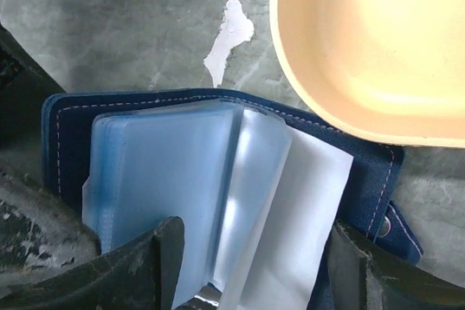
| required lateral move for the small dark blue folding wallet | right |
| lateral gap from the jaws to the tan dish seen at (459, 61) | 0.074 metres to the right |
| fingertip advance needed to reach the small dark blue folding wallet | 0.008 metres |
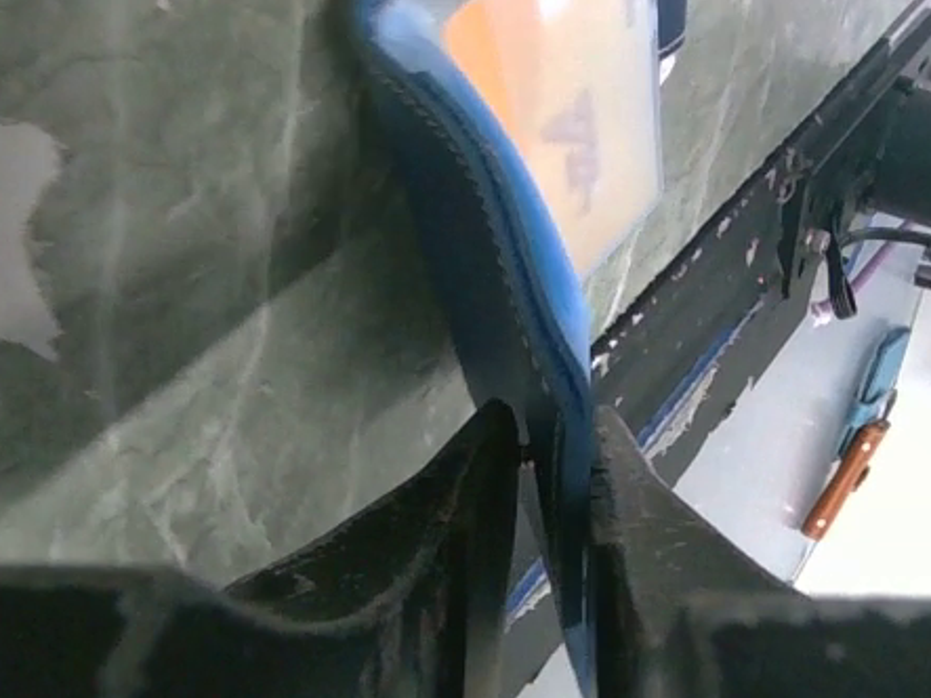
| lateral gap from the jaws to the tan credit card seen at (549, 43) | 0.002 metres to the left |
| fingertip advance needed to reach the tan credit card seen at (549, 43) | 0.068 metres |
